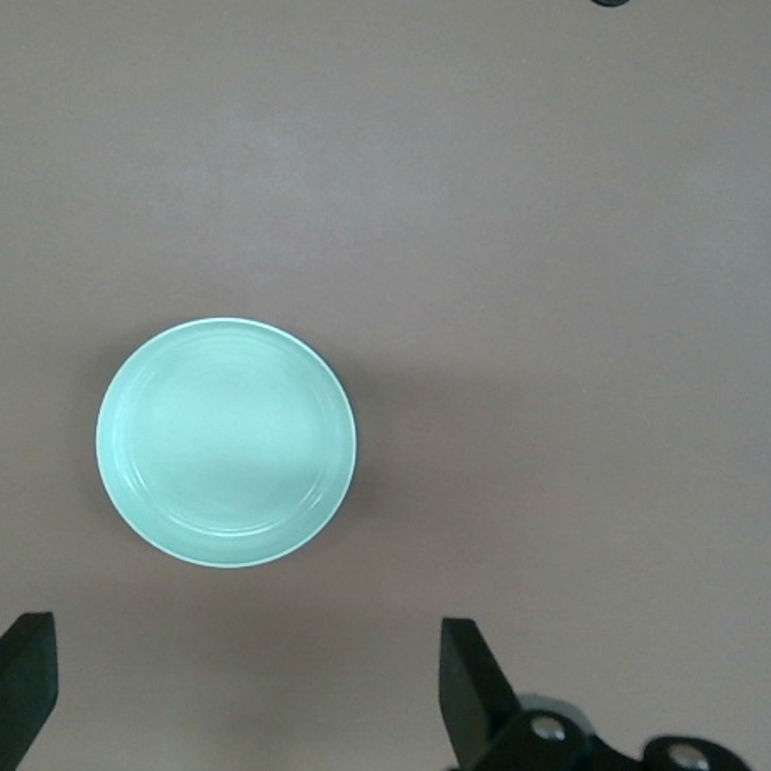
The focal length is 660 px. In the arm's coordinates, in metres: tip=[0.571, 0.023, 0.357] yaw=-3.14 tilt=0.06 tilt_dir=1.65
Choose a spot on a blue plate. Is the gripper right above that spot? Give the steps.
Blue plate: at (229, 443)
Where the gripper would land: (278, 393)
Gap right in the image ≈ -0.040 m
Gap up in the image ≈ -0.040 m
Image right, in the arm's axes = (cos(yaw), sin(yaw)) = (cos(-3.14), sin(-3.14)) = (-1.000, -0.002)
Image up, in the arm's axes = (-sin(yaw), cos(yaw)) = (0.002, -1.000)
Move = gap right × image right + gap up × image up = -0.040 × (-1.000, -0.002) + (-0.040) × (0.002, -1.000) = (0.040, 0.040) m
Target = tip + move = (0.571, 0.023) + (0.040, 0.040) = (0.611, 0.063) m
Distance to move = √(0.040² + 0.040²) = 0.057 m
Lined up (within 0.02 m)? 0.057 ≥ 0.02, so no
